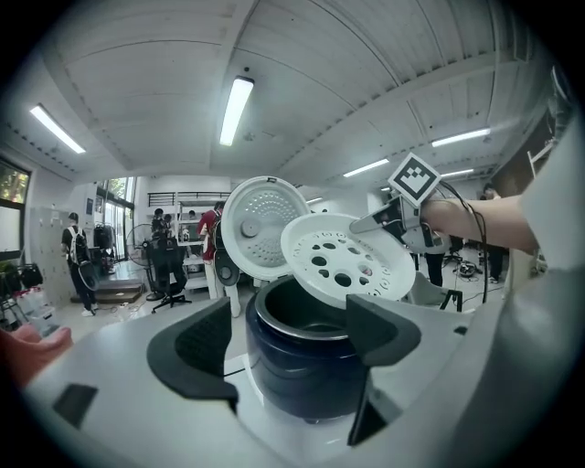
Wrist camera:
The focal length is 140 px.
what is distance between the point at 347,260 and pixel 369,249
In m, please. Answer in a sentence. In the real scene, the point at 347,260 and pixel 369,249 are separated by 0.06 m, point to point.
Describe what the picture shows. A fisheye view from a gripper shows a dark blue cooker with its lid up and a white perforated steamer tray held above it, in a bright workshop with people in the background.
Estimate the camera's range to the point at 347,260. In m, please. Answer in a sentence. Relative to the camera, the point at 347,260 sits at a depth of 0.22 m.
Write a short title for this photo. Handling a rice cooker's steamer tray
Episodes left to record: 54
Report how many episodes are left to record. There are 54 episodes left to record.
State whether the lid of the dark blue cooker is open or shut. The lid is open.
